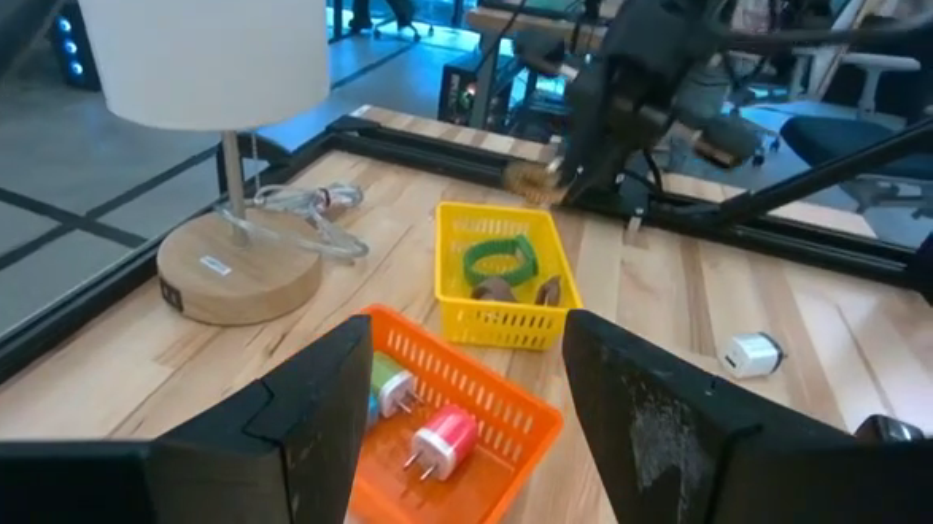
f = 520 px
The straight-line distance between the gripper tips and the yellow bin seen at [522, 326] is 0.311 m.
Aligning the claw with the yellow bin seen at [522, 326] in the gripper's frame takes 0.064 m to the right and 0.147 m down.
